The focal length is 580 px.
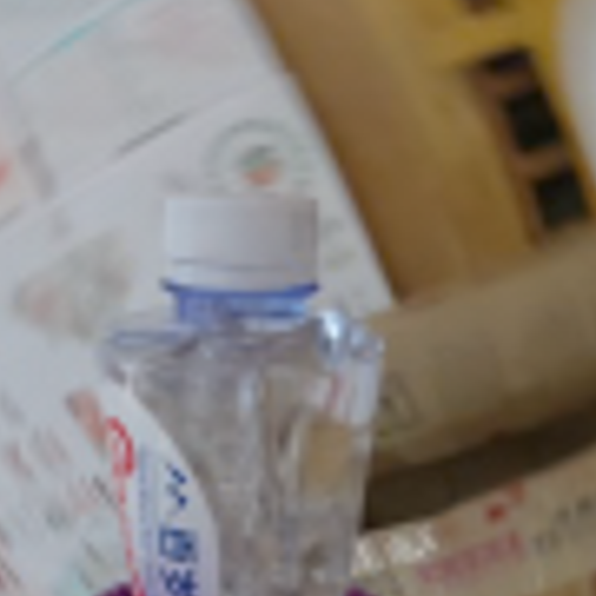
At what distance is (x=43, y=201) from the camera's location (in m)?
0.504

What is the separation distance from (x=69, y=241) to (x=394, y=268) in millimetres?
301

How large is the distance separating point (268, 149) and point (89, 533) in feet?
1.661

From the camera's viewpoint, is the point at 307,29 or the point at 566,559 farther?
the point at 307,29

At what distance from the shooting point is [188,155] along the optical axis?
478 mm

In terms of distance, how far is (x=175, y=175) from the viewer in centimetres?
48.4

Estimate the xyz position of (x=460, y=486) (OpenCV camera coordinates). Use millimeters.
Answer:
(107, 119, 351)

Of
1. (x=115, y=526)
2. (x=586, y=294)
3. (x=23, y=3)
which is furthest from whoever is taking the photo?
(x=115, y=526)

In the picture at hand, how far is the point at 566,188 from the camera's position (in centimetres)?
49.7

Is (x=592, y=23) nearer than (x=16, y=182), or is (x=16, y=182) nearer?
(x=592, y=23)

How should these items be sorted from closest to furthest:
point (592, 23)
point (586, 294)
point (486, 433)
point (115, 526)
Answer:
point (592, 23) → point (586, 294) → point (486, 433) → point (115, 526)

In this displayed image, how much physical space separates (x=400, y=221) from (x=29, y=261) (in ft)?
1.159

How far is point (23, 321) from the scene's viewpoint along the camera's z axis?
0.548 meters

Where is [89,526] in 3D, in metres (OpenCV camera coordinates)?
(-0.253, 0.279, 0.640)

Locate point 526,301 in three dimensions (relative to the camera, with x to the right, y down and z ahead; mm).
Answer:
(143, 0, 343)

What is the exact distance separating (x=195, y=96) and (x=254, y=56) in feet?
0.198

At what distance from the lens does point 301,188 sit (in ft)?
1.569

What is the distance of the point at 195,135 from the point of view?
0.472 metres

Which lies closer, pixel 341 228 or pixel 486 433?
pixel 486 433

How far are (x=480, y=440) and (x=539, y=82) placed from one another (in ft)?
1.036

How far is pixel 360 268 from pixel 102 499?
0.403 meters

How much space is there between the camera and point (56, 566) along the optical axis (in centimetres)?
67.6

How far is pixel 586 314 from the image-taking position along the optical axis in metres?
0.343
